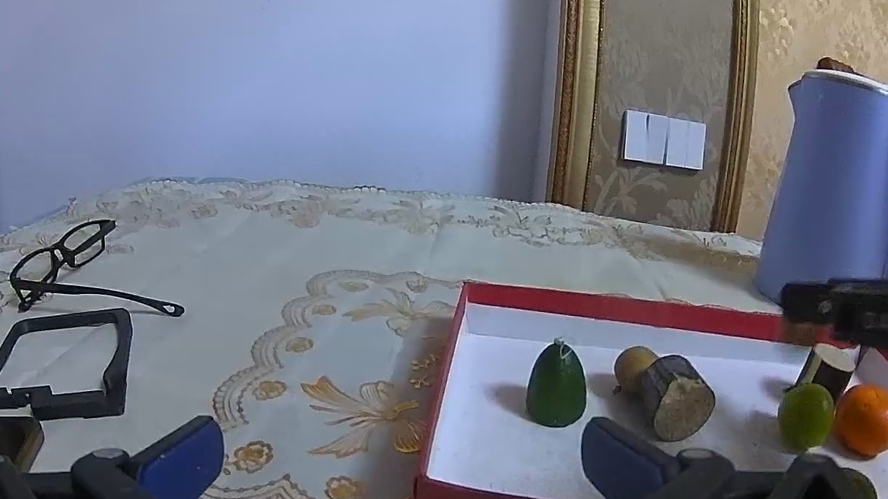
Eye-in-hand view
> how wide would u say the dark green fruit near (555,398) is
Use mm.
29 mm.
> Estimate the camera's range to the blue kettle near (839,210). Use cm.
37 cm.
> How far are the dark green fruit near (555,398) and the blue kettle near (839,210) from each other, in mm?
356 mm.
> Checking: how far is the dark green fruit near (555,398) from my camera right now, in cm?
25 cm.
